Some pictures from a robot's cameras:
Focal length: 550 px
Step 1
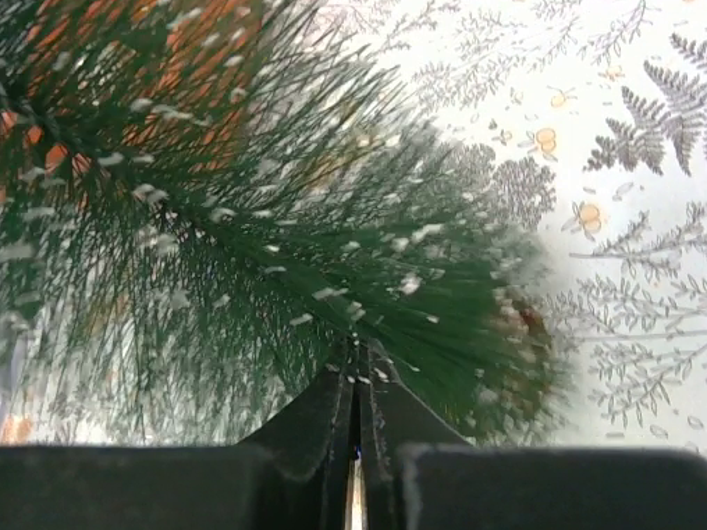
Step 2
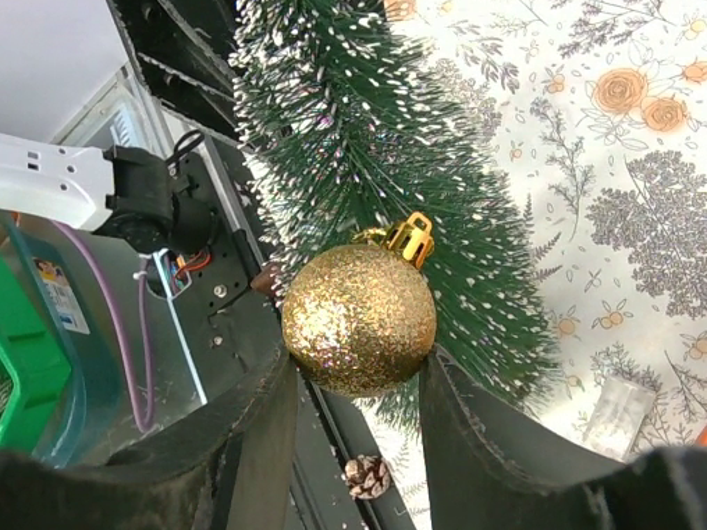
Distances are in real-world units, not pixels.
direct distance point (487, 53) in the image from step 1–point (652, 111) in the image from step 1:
12.2 centimetres
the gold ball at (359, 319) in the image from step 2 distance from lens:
11.9 centimetres
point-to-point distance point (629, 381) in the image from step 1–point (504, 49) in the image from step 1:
23.1 centimetres
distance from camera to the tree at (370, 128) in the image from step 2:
16.3 centimetres
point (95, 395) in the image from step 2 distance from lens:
60.2 centimetres
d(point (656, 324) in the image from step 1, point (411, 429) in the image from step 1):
22.3 centimetres
